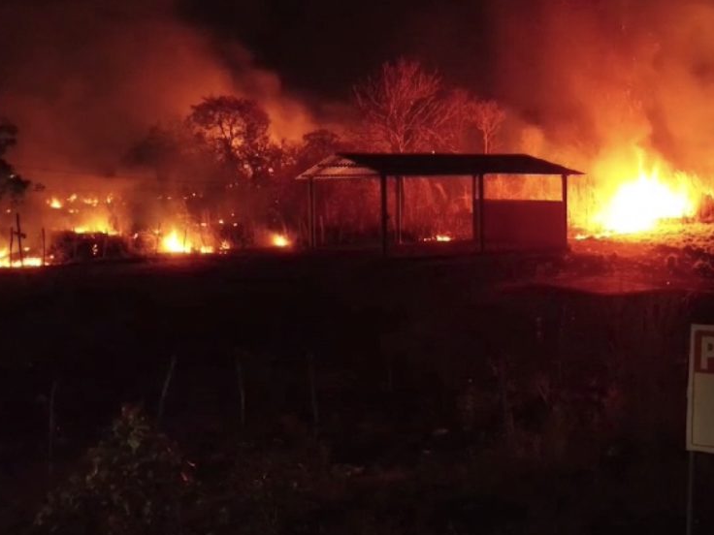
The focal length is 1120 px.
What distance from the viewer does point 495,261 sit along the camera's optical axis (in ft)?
82.3

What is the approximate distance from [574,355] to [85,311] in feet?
20.4

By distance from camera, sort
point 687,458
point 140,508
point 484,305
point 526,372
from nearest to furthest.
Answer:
point 140,508 < point 687,458 < point 526,372 < point 484,305

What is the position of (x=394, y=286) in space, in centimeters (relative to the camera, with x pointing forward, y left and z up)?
(2141, -72, -36)

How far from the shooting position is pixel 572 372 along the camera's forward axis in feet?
45.4

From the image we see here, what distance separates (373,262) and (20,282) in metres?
14.2

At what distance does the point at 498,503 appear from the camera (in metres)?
9.97

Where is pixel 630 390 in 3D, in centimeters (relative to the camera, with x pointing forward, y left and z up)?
(1199, -294, -132)

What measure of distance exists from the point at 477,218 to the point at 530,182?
10.7 meters

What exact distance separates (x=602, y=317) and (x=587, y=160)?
29.9m

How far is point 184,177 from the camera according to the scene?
3295cm

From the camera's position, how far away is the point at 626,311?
48.6ft

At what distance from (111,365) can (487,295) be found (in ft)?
32.6

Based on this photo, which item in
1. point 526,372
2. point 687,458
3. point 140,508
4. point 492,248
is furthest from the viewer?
point 492,248

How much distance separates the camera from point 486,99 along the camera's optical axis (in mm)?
43670

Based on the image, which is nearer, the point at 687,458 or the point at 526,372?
the point at 687,458

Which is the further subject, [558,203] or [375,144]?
[375,144]

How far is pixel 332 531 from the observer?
9085 mm

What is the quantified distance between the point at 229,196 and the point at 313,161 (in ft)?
11.1

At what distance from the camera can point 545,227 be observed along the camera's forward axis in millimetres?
28755

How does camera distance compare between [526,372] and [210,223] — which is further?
[210,223]

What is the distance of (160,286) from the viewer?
1618cm

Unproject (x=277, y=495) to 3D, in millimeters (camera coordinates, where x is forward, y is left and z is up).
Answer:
(9662, 683, -1974)
